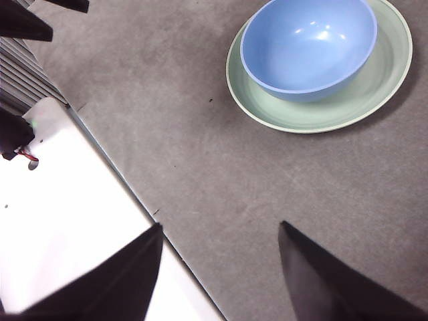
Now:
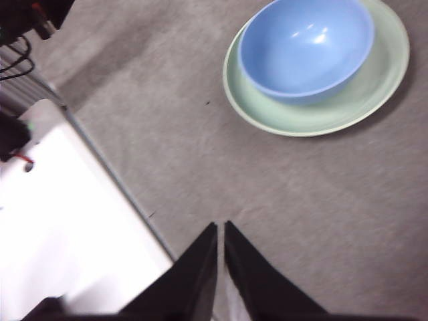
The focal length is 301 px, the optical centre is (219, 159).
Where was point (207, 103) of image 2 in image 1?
[210, 100]
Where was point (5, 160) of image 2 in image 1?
[10, 158]
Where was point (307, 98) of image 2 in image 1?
[312, 94]
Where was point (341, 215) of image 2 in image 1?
[346, 212]
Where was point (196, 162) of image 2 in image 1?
[200, 159]
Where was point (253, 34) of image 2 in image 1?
[257, 30]
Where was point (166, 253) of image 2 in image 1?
[173, 250]
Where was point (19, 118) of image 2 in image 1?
[23, 116]
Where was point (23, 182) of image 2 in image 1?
[26, 181]
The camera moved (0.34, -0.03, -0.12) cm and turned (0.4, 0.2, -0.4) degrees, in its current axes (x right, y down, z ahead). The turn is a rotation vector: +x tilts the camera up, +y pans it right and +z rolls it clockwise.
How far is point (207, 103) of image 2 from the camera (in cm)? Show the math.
Match in image 1: (210, 100)
Lens distortion: small
Without the rotation = (210, 100) rotated by (-0.4, -0.2, 0.4) degrees = (209, 102)
Shift in x = 209 - 207 = 2 px, too small to triangulate
Estimated depth ≈ 39.6 cm
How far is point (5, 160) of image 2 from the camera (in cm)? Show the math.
Match in image 1: (10, 158)
Lens distortion: small
Without the rotation = (10, 158) rotated by (-0.4, -0.2, 0.4) degrees = (8, 159)
Shift in x = 8 - 5 = 3 px, too small to triangulate
Estimated depth ≈ 46.7 cm
